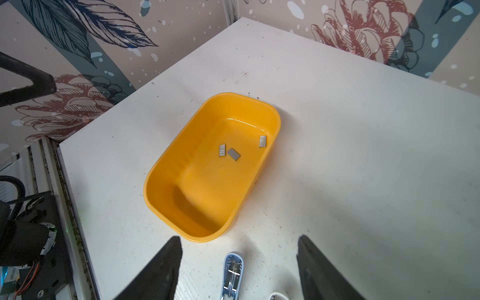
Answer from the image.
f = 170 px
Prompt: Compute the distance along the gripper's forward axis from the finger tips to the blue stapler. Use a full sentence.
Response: The remaining forward travel before the fingers are even with the blue stapler is 6.9 cm.

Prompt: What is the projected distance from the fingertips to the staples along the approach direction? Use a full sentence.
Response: Counting only the direction the gripper points, the staples is ahead of the jaw tips by 24.1 cm.

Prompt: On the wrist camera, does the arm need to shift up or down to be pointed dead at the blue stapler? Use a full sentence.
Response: For pointing at the blue stapler, the required shift in the wrist image is down.

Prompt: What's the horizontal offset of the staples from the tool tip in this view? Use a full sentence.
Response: The left/right gap between the gripper fingers and the staples measures 0.7 cm to the left.

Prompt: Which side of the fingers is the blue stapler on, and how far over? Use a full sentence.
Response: The arm's lateral step to align the jaws with the blue stapler is 0.7 cm to the left.

